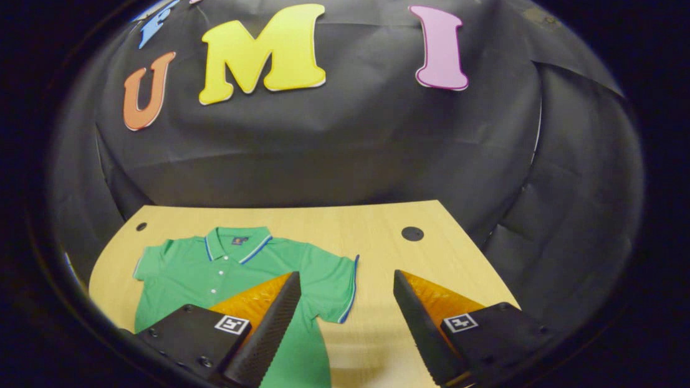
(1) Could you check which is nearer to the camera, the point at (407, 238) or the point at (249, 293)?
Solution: the point at (249, 293)
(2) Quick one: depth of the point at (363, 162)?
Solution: 49.3 centimeters
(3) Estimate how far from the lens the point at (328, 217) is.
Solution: 51.4 centimeters
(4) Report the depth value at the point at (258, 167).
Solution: 47.9 centimeters
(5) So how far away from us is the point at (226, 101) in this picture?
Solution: 37.7 centimeters
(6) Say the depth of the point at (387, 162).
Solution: 49.8 centimeters
